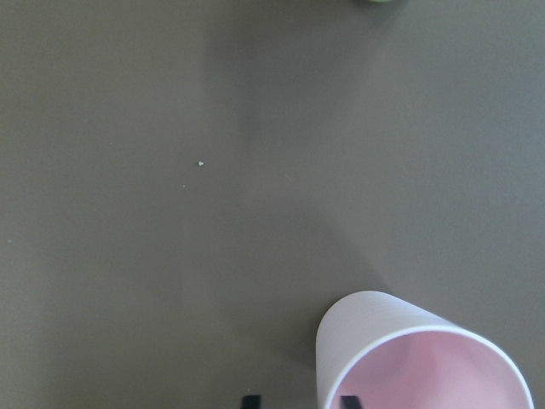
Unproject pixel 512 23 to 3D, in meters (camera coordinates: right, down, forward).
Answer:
(0.128, -0.098, 0.211)

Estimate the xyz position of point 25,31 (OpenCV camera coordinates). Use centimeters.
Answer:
(-12.7, -9.1, 20.3)

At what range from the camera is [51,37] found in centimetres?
20.4

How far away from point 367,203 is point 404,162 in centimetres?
3.0

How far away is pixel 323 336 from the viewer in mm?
193

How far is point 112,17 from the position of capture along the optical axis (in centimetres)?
20.4

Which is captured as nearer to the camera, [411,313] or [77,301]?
[411,313]

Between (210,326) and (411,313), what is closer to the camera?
(411,313)

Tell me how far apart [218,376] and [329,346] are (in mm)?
78

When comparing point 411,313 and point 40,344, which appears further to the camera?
point 40,344

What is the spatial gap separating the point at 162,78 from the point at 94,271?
0.355 ft

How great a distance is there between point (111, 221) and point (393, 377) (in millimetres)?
174

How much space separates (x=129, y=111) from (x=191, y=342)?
12.8 centimetres

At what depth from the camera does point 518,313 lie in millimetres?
221

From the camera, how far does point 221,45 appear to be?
0.678 ft

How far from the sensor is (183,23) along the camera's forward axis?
20.5cm

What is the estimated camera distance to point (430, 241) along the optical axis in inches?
8.54

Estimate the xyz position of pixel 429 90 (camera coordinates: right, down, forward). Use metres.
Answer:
(0.084, -0.062, 0.212)

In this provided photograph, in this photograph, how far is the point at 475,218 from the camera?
21.7 centimetres

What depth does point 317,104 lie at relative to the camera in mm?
210

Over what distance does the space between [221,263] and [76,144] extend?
9.9cm
